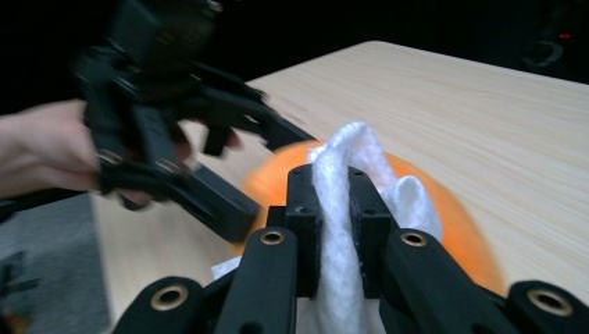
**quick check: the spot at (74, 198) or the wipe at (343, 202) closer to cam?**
Looks like the wipe at (343, 202).

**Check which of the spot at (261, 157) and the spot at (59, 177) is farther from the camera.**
The spot at (261, 157), it's more distant.

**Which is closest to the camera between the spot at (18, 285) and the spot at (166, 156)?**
The spot at (166, 156) is in front.

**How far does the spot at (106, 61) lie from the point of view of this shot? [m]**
Somewhere near 0.151 m.

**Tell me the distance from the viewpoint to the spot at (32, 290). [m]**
Roughly 1.070 m.

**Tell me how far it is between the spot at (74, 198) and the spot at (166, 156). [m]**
Just about 1.694 m.

